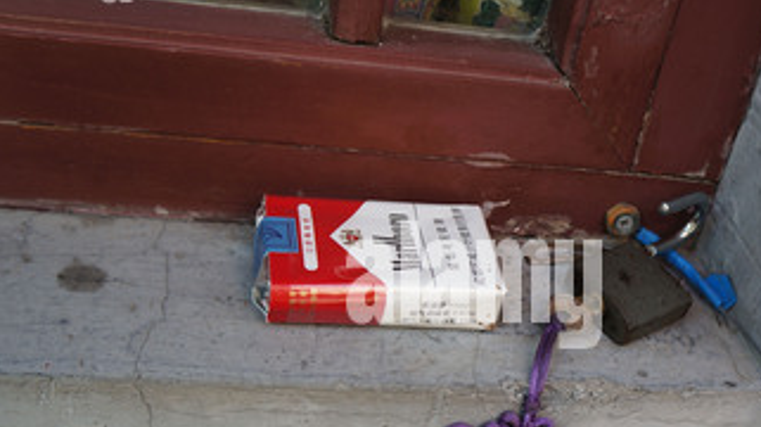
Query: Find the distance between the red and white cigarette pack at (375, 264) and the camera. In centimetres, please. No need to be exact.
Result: About 51 centimetres.
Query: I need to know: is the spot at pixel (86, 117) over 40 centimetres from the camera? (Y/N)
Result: Y.
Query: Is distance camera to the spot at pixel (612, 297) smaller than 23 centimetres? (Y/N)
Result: N.
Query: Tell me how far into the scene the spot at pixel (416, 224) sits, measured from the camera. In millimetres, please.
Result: About 531 millimetres.
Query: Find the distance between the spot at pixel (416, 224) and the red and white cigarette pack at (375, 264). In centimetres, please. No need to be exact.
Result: About 3 centimetres.
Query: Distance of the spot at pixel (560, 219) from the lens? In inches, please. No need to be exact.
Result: About 22 inches.
